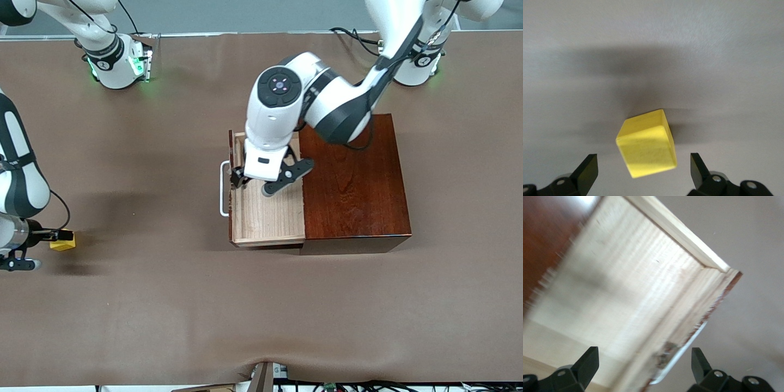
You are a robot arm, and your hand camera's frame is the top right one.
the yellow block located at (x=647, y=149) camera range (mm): 154
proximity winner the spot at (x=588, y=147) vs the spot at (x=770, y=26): spot at (x=770, y=26)
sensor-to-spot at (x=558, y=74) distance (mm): 188
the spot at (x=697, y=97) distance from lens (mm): 191
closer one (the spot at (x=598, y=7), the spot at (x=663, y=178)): spot at (x=598, y=7)
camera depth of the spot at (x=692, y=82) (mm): 185
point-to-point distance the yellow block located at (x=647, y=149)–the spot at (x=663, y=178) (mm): 102
